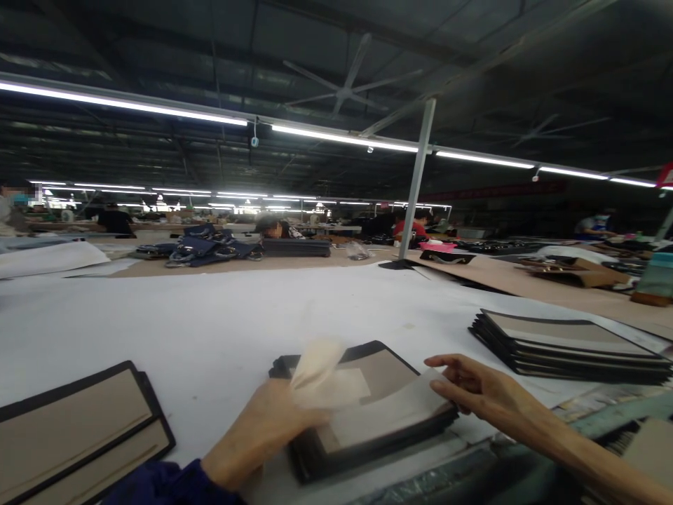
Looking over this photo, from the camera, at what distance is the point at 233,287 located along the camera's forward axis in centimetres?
75.2

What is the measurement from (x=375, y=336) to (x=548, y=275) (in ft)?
3.323

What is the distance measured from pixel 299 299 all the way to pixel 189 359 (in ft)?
1.207

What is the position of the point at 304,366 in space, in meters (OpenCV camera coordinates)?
(-0.038, 0.173, 0.244)

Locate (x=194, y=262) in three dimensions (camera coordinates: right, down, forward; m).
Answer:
(-0.721, 0.069, 1.012)

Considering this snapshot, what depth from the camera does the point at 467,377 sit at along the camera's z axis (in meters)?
0.297

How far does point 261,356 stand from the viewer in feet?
1.251

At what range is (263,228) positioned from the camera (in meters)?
1.752

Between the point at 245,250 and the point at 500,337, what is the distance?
46.86 inches

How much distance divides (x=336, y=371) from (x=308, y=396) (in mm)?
44

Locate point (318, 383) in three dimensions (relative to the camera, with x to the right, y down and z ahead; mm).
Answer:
(-21, 196, 242)

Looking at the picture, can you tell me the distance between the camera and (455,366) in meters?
0.300

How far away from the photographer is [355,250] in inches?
59.52

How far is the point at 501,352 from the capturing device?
0.458 meters

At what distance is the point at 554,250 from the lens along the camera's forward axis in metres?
1.828

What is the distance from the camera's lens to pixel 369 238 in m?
2.492
